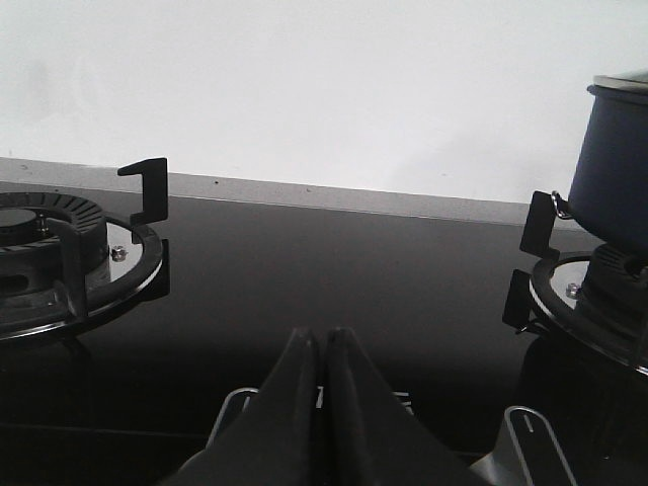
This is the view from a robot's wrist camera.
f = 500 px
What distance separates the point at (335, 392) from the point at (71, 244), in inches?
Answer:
8.7 inches
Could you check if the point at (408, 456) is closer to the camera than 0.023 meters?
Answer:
No
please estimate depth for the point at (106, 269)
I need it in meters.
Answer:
0.332 meters
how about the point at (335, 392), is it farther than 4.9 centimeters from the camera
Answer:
Yes
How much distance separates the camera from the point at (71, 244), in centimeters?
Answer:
26.0 centimeters
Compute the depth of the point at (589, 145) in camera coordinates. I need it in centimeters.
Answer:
30.7 centimeters
